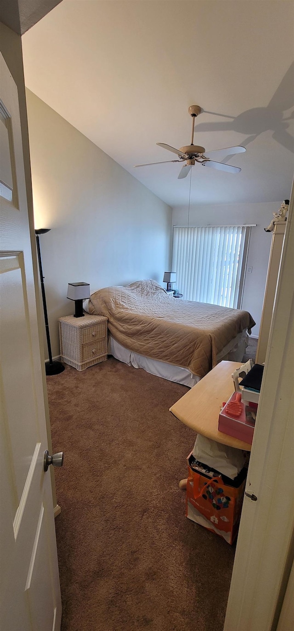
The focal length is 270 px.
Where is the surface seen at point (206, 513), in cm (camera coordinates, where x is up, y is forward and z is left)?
(-103, 139, -31)

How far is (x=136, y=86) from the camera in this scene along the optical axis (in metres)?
2.42

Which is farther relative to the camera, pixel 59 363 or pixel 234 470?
pixel 59 363

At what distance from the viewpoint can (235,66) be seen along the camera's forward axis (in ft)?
6.48

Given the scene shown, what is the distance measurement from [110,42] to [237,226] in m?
3.20

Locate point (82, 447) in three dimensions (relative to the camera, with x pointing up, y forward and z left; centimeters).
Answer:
(-99, 201, 48)

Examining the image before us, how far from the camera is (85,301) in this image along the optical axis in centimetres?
375

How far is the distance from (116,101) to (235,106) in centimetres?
118

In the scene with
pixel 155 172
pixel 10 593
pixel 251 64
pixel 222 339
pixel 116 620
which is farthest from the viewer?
pixel 155 172

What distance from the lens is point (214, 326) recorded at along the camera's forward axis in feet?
9.54

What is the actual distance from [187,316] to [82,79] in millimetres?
2626

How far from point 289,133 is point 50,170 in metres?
2.51

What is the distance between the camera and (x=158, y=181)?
4254 millimetres

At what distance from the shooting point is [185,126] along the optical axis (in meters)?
2.74

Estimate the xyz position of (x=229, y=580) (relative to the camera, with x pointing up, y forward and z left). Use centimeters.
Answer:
(-123, 124, -38)

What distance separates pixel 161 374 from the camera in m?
3.14

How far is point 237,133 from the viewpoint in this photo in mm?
2666

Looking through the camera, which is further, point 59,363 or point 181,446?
point 59,363

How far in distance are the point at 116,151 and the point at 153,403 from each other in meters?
3.25

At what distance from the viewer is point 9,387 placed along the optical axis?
1.75 feet

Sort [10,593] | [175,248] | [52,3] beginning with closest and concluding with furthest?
1. [10,593]
2. [52,3]
3. [175,248]

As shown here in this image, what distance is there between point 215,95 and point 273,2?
73 cm

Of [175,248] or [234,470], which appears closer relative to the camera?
[234,470]
